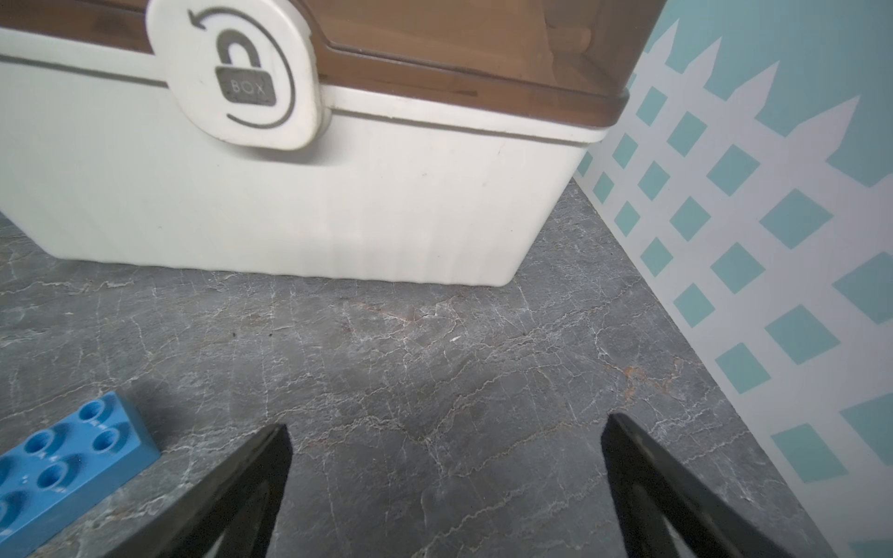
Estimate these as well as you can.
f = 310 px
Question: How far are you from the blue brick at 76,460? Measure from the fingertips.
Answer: 15.5 centimeters

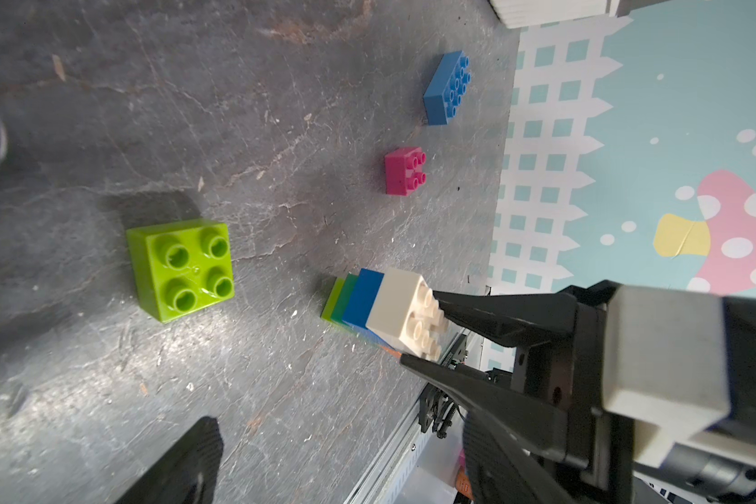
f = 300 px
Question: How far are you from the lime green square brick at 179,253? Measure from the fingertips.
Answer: 8.3 centimeters

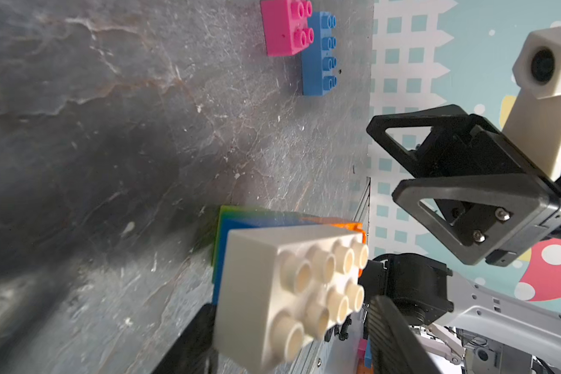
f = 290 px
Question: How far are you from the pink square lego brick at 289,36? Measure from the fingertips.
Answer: 15.3 centimeters

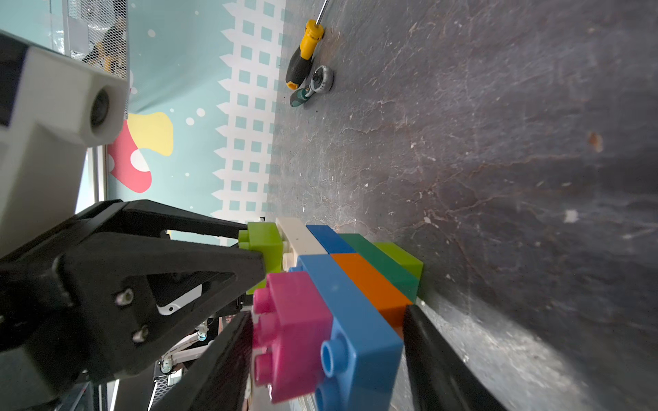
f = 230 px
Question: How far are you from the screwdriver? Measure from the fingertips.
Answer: 36.2 centimeters

